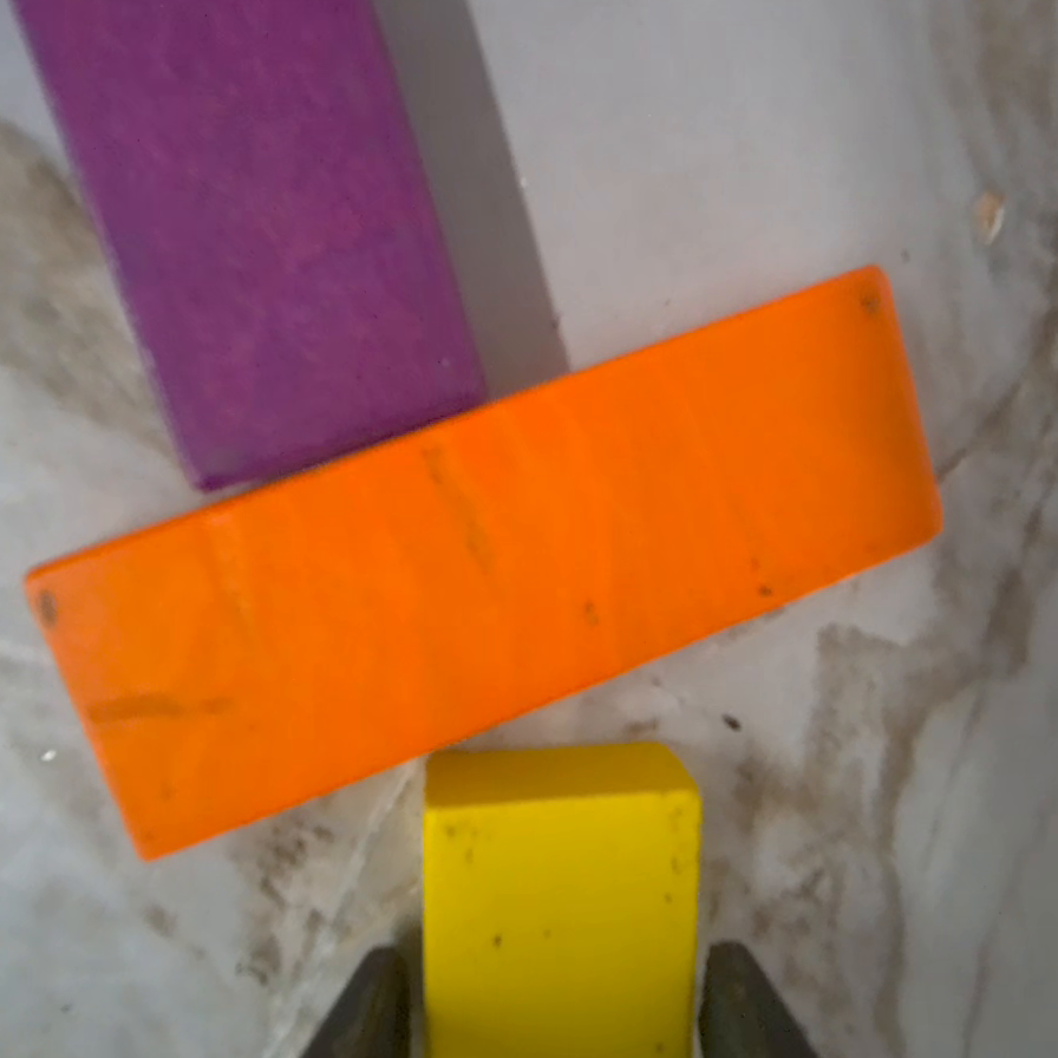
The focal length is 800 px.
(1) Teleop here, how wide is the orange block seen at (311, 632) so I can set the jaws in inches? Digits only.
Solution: 1
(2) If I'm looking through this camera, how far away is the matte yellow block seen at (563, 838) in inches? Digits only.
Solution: 3
